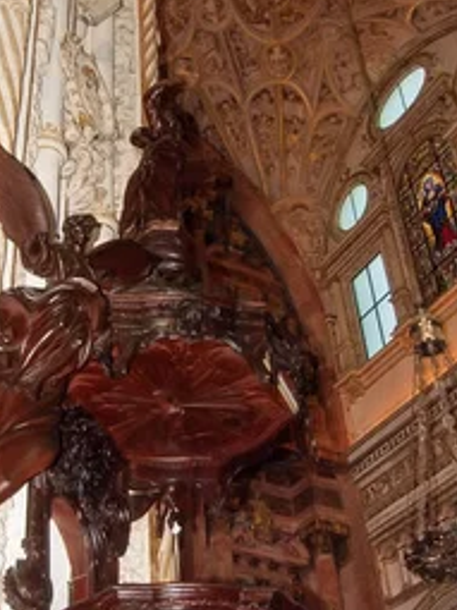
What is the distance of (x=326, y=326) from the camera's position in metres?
12.6

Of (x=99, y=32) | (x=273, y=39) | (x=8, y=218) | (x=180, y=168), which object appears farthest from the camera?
(x=273, y=39)

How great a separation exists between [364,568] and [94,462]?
796 cm

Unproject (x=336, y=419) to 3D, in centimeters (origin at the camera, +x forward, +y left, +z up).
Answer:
(1170, -128, -137)

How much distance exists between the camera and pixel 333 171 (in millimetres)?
13288

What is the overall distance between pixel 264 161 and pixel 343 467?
166 inches

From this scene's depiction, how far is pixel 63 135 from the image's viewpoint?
3869 millimetres

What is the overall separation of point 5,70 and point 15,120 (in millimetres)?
234

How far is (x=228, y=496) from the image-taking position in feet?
12.3

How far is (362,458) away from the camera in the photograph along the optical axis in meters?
11.2

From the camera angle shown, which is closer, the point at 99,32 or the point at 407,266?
the point at 99,32

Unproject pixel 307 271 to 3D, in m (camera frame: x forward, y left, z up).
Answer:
(12.99, -1.04, 0.44)

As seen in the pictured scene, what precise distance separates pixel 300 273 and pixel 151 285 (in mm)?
10014

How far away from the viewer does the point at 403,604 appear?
10171 millimetres

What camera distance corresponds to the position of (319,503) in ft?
35.5

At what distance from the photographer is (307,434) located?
388cm

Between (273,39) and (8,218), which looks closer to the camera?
(8,218)

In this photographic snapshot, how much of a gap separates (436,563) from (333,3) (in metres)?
9.34

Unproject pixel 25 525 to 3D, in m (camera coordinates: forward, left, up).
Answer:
(2.82, 0.60, -0.65)

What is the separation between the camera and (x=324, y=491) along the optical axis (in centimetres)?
1098

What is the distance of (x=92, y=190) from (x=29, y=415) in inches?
63.7

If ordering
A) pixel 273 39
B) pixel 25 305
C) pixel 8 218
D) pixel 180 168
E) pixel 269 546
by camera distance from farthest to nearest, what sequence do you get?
pixel 273 39 → pixel 269 546 → pixel 180 168 → pixel 8 218 → pixel 25 305

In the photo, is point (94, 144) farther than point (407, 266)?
No
